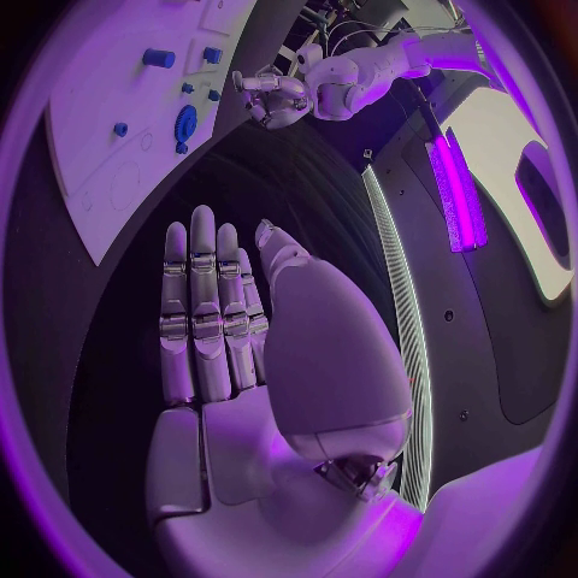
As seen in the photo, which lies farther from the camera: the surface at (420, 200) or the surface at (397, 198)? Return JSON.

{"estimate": "surface at (397, 198)"}

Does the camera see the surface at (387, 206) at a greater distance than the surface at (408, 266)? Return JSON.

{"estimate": true}

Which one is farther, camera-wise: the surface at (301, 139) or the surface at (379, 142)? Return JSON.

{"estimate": "surface at (379, 142)"}

